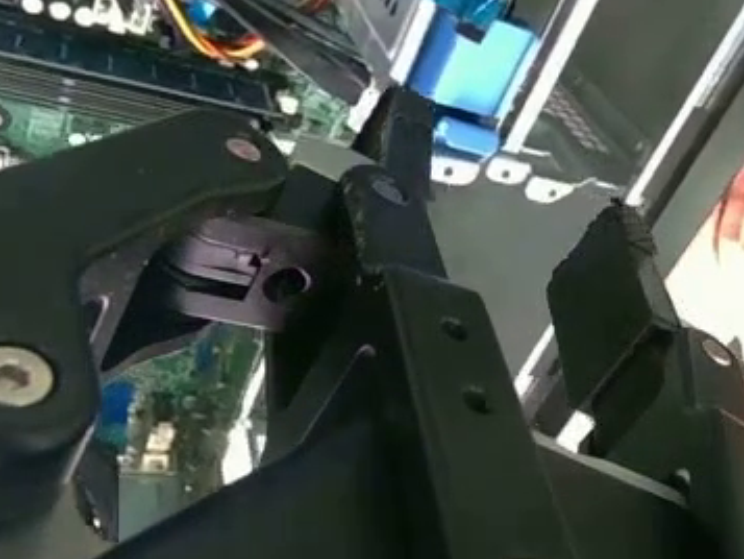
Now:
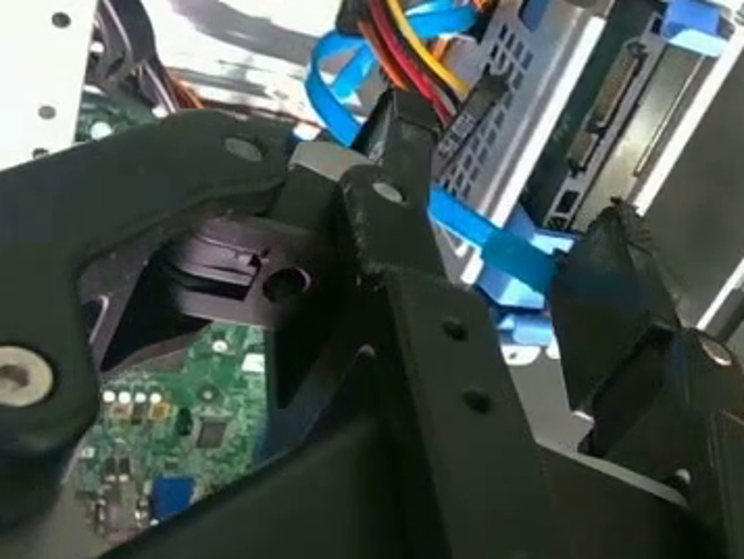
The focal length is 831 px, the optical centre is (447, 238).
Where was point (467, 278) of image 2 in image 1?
[396, 75]
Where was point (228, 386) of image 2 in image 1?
hidden
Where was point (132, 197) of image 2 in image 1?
on the gripper
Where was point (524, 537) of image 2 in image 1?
on the gripper
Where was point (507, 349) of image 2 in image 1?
[441, 163]
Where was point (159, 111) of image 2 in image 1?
out of view
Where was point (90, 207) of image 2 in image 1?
on the gripper
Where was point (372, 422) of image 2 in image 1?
on the gripper
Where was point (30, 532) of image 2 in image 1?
on the gripper
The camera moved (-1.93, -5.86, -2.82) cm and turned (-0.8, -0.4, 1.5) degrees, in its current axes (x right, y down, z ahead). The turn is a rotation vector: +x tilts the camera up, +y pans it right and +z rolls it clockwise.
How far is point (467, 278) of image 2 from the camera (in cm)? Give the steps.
Match in image 1: (396, 75)
Lens distortion: small
Without the rotation = (396, 75) rotated by (0.8, 0.4, -1.5) degrees = (397, 64)
Shift in y = 64 - 278 = -214 px
Pixels from centre = 64 - 238 = -174 px
Depth = (focal length * move down - pixels from centre * move ahead) / shift = (831 * (-5.86) - (-174) * (-2.82)) / (-214) = (-4869.66 - 490.68) / (-214) = -5360.34 / (-214) = 25.0 cm
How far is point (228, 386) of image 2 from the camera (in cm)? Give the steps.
Match in image 1: hidden, so can't triangulate
Depth ≈ 42.9 cm
